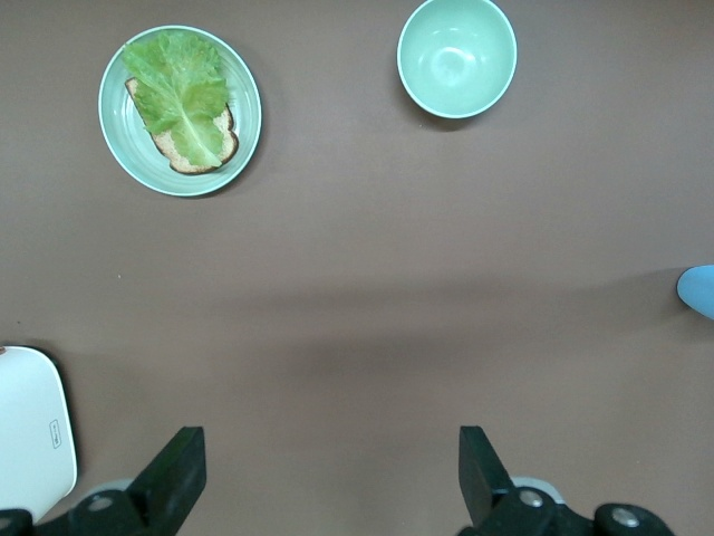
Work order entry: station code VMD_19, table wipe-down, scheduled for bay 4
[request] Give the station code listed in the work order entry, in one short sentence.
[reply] The station code is VMD_19.
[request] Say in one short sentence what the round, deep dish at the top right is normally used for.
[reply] It is normally used for holding food such as soup, cereal or salad.
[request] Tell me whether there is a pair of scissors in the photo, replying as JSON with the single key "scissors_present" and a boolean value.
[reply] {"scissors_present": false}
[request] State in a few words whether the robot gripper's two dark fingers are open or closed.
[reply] Open, spread apart
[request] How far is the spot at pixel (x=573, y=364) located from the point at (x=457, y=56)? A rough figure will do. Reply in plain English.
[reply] From the spot at pixel (x=573, y=364) to the point at (x=457, y=56) it is 44 centimeters.
